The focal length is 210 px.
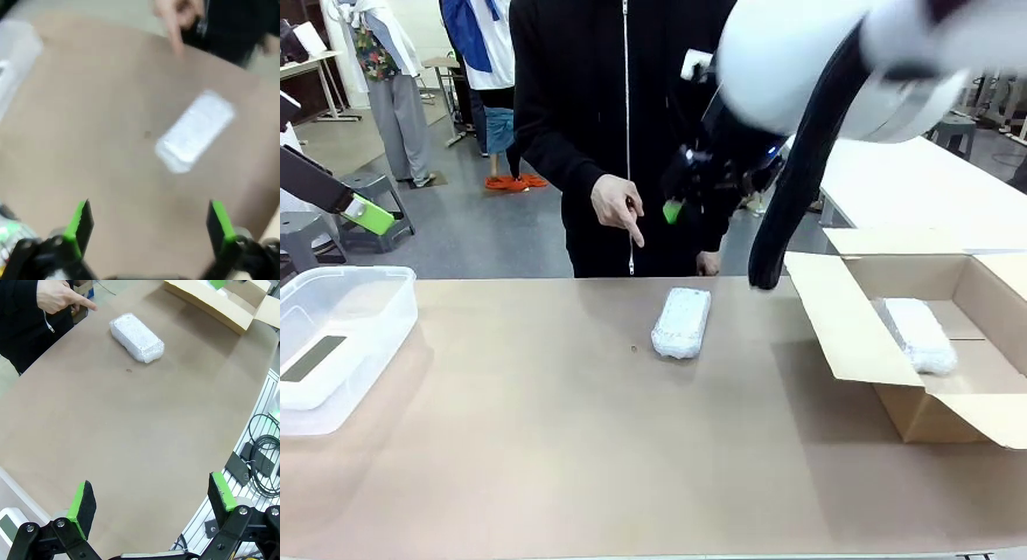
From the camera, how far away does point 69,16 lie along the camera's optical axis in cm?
57.8

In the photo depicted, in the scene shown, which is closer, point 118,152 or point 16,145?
point 118,152

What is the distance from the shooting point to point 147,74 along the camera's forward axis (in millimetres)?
483

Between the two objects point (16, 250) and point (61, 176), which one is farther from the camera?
point (61, 176)

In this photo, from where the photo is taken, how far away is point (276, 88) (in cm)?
41.7

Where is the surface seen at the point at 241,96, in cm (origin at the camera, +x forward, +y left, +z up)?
(43.1, -22.6, 9.7)

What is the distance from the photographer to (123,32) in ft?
1.707

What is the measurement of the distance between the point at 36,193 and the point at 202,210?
15.92 inches

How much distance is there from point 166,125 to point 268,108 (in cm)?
24.1

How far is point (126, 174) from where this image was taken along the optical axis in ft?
1.482

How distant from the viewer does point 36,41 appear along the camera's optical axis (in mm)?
512

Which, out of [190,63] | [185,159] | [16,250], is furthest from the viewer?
[190,63]

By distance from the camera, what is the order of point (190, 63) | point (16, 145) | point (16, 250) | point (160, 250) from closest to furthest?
point (16, 250), point (160, 250), point (190, 63), point (16, 145)

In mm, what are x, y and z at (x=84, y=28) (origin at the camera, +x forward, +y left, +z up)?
(552, 163, 329)

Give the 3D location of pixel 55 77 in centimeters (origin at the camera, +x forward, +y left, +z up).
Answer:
(53.7, 23.2, 17.3)

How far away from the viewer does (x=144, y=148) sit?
45.4 cm

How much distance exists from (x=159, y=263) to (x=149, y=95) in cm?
37.7

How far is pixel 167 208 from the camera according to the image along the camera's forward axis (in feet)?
1.389

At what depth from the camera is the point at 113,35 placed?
525 millimetres

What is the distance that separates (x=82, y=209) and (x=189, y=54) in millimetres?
455

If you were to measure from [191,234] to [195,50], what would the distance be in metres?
0.420

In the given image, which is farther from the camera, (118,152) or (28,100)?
(28,100)

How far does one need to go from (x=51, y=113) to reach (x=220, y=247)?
51.6 cm
